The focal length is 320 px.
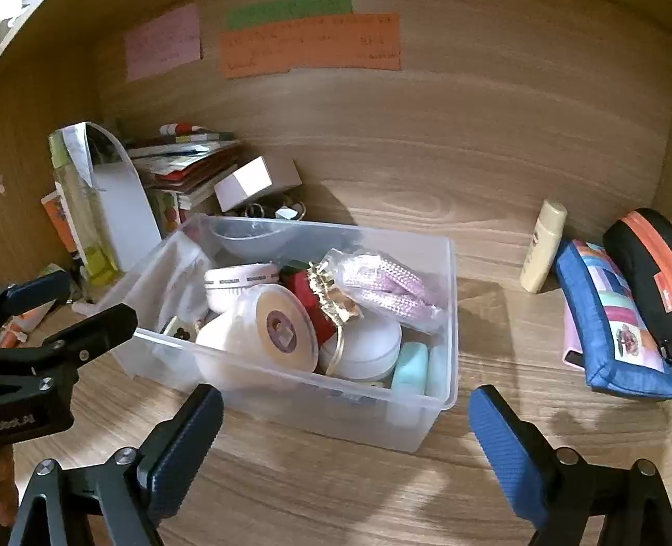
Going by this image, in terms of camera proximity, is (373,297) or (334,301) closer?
(373,297)

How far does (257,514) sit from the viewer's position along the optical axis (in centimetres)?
15.1

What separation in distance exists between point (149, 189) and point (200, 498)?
0.302 metres

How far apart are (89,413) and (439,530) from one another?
29.1 centimetres

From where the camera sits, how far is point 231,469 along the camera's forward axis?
17.6cm

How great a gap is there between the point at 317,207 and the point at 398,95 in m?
0.167

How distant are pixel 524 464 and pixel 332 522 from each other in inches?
5.48

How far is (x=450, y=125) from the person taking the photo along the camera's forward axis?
11.45 inches

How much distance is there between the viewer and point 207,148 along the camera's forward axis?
298 mm

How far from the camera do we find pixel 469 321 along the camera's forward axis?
28.1 cm

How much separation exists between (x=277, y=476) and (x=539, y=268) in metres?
0.307

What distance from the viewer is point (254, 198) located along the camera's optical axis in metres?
0.333

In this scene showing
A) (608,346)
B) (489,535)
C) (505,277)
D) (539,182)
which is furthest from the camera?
(505,277)

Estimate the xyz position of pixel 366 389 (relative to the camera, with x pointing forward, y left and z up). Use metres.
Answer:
(0.147, -0.015, -0.056)

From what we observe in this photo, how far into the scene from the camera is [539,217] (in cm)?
27.9

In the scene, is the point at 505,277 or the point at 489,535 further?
the point at 505,277

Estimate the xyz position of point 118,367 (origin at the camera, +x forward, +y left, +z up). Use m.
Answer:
(0.246, 0.210, -0.084)

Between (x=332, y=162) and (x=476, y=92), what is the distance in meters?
0.177

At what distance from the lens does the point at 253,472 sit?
0.576 feet

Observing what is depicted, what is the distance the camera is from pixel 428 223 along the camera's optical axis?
360mm

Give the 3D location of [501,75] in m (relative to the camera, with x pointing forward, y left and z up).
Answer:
(0.242, -0.159, 0.199)

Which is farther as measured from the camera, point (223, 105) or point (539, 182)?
point (223, 105)

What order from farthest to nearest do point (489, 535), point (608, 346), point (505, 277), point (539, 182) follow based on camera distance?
point (505, 277)
point (539, 182)
point (608, 346)
point (489, 535)
